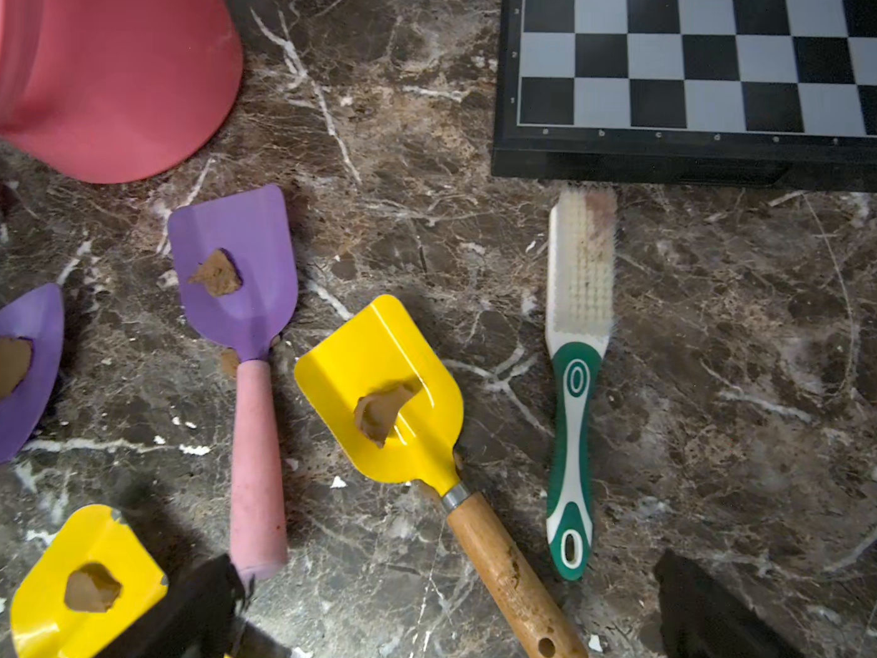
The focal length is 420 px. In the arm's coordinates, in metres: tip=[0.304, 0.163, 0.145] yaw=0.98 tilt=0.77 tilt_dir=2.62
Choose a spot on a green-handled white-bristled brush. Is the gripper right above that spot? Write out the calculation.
Green-handled white-bristled brush: pixel (575, 407)
Where the gripper would land: (456, 525)
Gap right in the image ~ 0.063 m
Gap up in the image ~ 0.055 m
Image right, in the arm's axes = (cos(yaw), sin(yaw)) = (cos(0.98), sin(0.98)) = (0.557, 0.830)
Image up, in the arm's axes = (-sin(yaw), cos(yaw)) = (-0.830, 0.557)
Move = gap right * image right + gap up * image up = 0.063 * (0.557, 0.830) + 0.055 * (-0.830, 0.557) = (-0.011, 0.083) m
Goal = tip + move = (0.304, 0.163) + (-0.011, 0.083) = (0.293, 0.246) m
Length of the move = sqrt((-0.011)**2 + 0.083**2) = 0.084 m
Lined up (within 0.02 m)? 0.084 >= 0.02, so no
